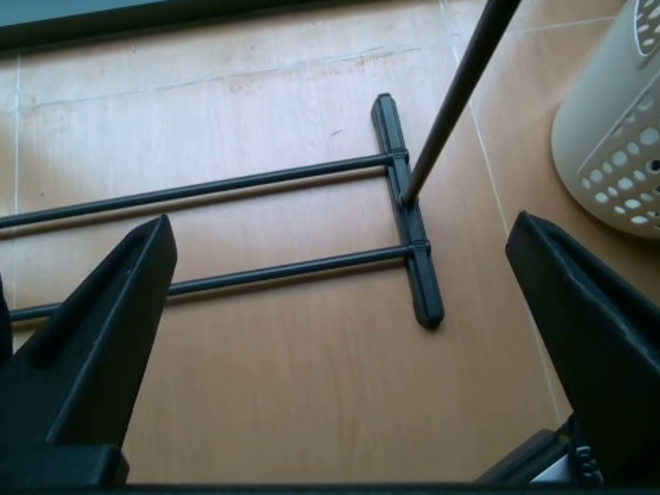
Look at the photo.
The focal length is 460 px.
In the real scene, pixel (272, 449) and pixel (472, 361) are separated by 12.8 inches, point to point.
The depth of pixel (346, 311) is 28.2 inches.
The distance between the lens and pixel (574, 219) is 30.0 inches.
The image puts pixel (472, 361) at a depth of 27.5 inches.
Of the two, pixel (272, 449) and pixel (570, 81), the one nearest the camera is pixel (272, 449).
